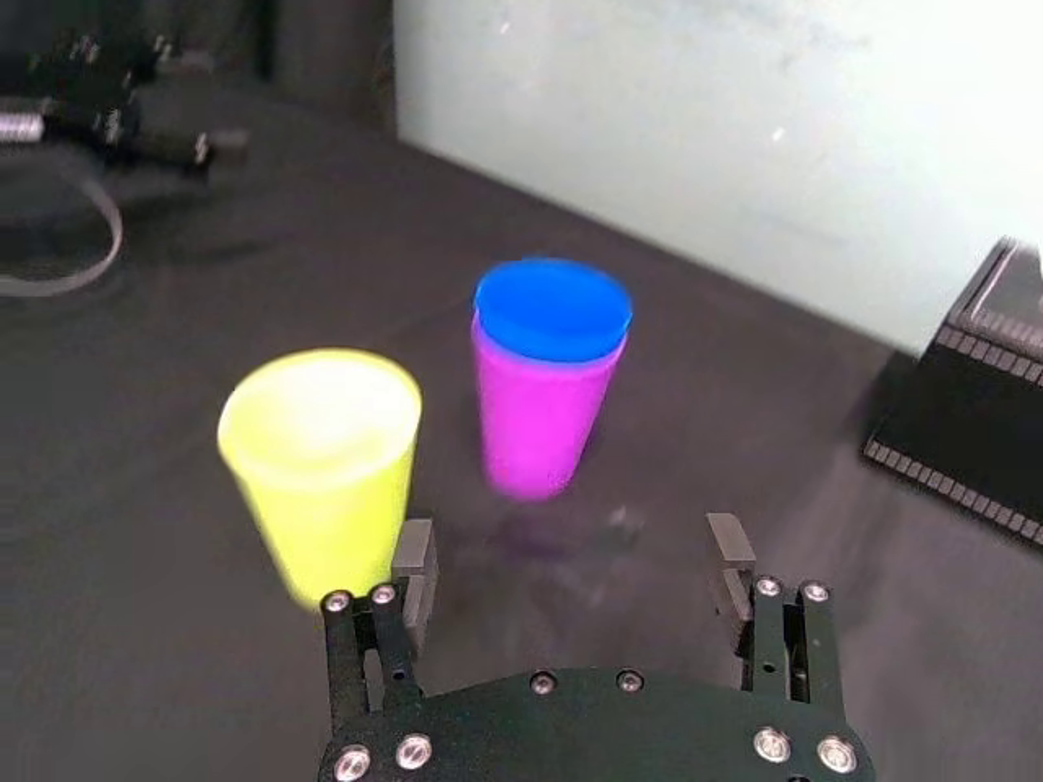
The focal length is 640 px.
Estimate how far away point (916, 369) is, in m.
0.304
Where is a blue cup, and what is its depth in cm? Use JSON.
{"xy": [559, 310], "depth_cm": 27.1}
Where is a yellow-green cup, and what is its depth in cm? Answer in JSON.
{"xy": [316, 430], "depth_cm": 24.1}
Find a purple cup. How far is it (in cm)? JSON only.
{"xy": [538, 406], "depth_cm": 25.6}
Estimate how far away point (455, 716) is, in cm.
11.7
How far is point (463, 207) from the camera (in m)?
0.551
